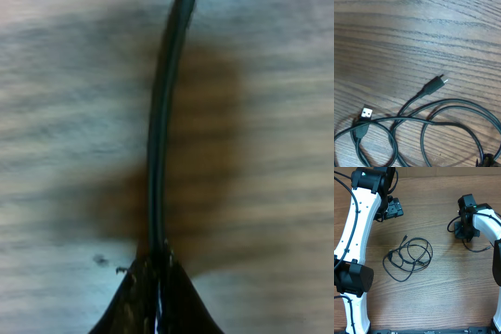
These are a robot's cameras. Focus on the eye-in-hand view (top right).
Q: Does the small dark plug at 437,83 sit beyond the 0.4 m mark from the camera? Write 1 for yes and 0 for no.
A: 0
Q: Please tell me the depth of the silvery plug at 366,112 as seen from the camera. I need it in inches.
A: The silvery plug at 366,112 sits about 11.2 in away.
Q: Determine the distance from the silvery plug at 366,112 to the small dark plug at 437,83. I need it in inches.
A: ~3.8 in
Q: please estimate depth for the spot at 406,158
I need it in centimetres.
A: Estimated at 31.4 cm.
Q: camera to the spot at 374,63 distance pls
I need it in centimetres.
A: Somewhere near 27.5 cm.
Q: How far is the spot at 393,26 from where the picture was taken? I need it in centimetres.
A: It's 26.7 cm away.
